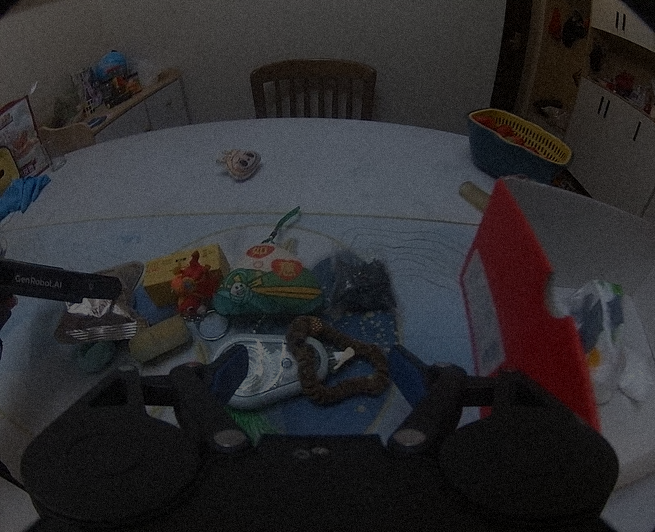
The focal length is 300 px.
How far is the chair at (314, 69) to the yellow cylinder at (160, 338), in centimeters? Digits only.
108.1
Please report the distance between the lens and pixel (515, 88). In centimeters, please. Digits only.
207.0
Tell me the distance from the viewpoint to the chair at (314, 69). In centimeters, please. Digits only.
92.1
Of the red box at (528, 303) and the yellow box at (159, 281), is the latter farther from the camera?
Yes.
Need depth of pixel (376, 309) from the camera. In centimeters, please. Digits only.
24.9
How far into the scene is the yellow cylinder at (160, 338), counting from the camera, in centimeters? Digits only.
21.1
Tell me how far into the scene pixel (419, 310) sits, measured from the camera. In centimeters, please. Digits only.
24.8
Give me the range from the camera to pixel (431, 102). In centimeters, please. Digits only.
104.7
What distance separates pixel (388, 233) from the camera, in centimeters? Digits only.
31.1
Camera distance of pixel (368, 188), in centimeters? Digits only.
36.6
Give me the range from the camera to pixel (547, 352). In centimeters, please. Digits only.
12.1
